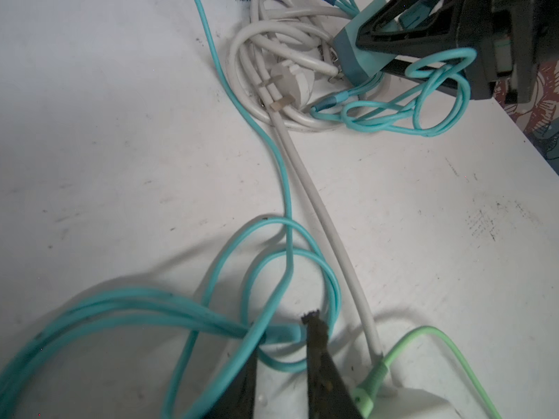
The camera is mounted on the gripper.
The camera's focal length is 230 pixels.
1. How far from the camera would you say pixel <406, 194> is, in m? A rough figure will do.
about 0.19 m
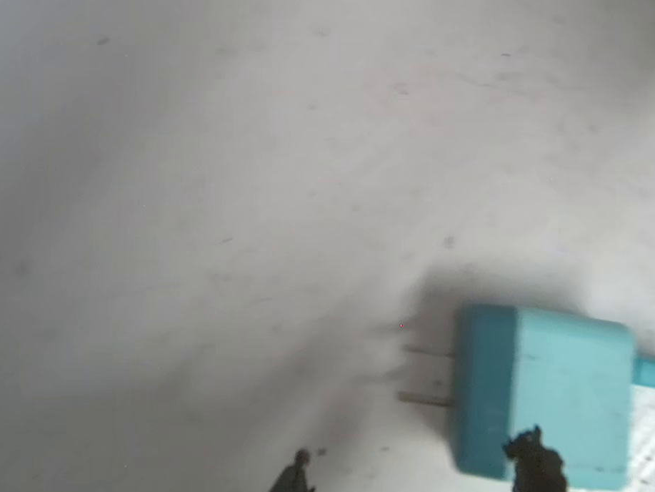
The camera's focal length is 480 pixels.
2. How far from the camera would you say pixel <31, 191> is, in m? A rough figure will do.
about 0.17 m
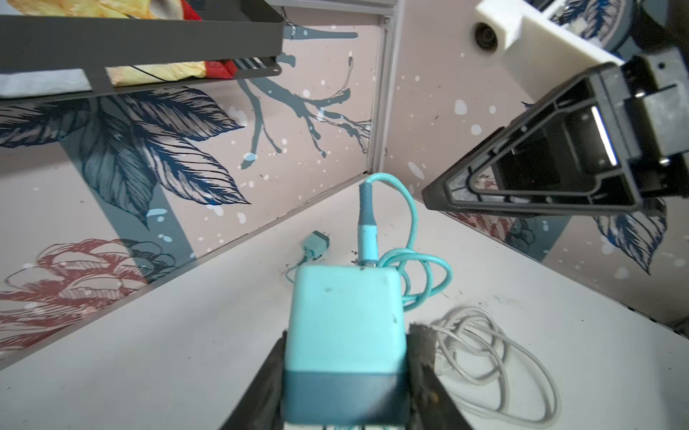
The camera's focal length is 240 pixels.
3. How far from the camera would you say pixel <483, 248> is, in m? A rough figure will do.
about 0.54 m
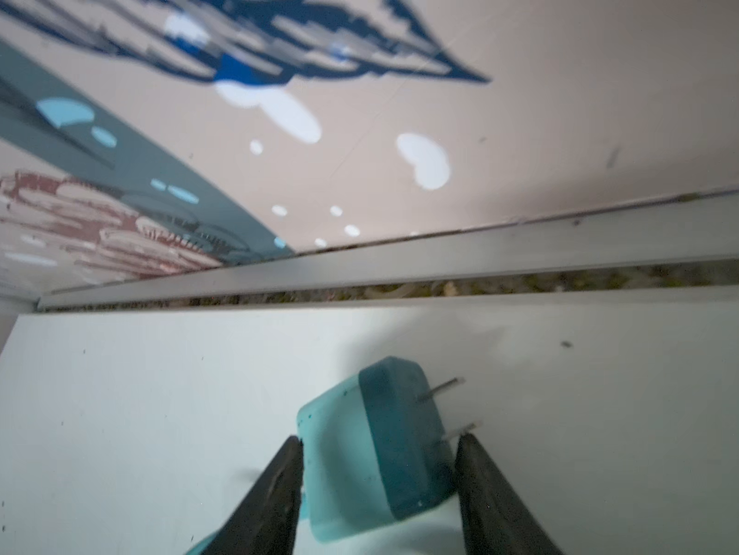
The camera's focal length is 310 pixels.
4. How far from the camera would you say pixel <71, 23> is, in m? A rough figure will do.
about 0.10 m
